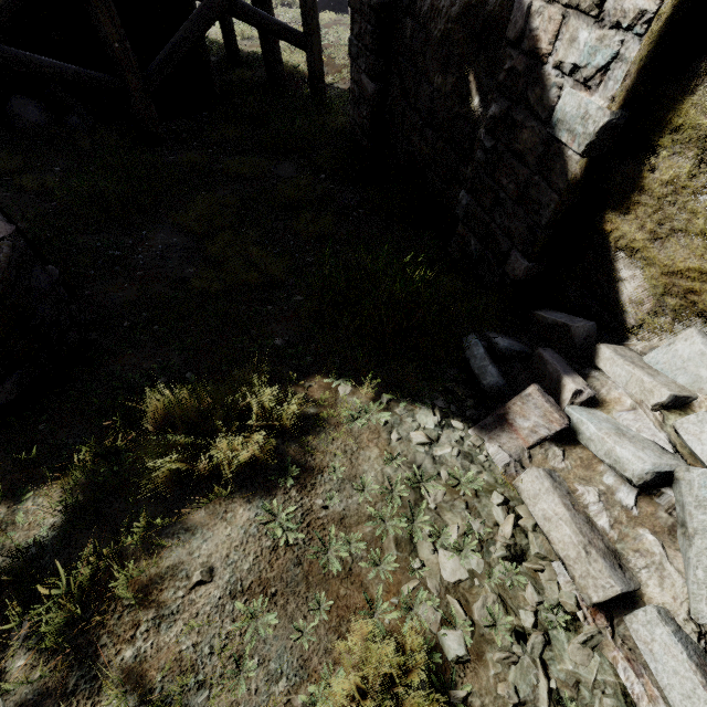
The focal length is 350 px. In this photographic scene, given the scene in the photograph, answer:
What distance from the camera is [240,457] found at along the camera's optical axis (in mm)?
2521

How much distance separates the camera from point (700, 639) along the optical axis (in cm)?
166

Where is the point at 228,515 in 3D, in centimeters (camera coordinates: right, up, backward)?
(-79, -102, -222)

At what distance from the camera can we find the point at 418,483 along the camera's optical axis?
2395 millimetres

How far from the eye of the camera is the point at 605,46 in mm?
2326

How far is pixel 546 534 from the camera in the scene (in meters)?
2.08

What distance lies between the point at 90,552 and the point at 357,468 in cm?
161

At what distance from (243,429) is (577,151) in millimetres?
3300

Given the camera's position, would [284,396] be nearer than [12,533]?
No

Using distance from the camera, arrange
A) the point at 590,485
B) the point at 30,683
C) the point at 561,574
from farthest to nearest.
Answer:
the point at 590,485 > the point at 561,574 > the point at 30,683

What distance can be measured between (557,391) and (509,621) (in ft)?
5.11

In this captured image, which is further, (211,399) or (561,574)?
(211,399)

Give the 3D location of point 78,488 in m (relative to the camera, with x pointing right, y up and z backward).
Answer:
(-1.78, -0.88, -2.29)

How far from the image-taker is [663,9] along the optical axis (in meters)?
2.01

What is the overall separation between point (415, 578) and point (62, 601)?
1.81 m

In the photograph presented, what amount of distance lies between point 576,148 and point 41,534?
173 inches

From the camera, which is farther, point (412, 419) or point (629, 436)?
point (412, 419)

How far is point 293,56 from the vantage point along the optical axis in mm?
12820

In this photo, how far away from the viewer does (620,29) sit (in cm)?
222

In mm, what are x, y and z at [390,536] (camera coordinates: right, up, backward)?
(226, -1117, -2160)

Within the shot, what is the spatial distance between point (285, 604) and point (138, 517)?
1062mm

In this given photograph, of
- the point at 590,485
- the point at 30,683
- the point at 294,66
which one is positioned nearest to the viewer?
the point at 30,683

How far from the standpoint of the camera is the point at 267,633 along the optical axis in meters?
1.76
